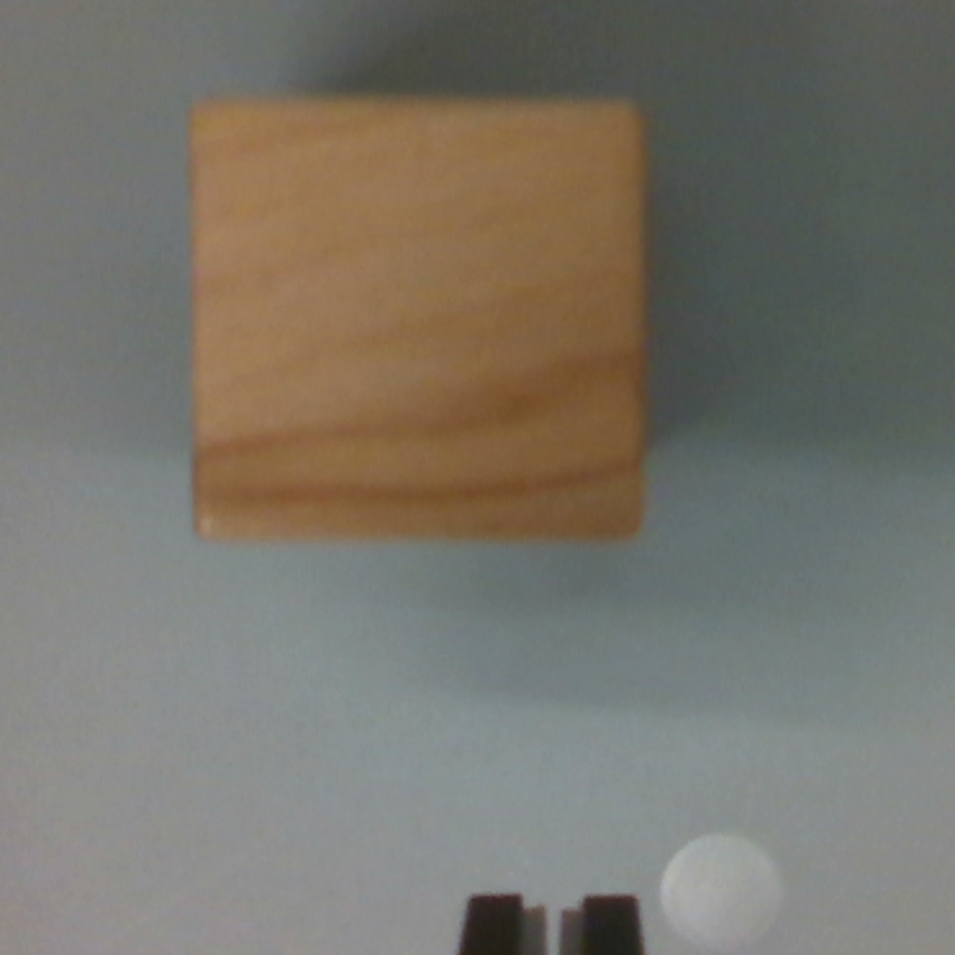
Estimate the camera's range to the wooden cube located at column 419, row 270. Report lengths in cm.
14.9 cm

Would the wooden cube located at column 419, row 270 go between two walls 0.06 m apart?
yes

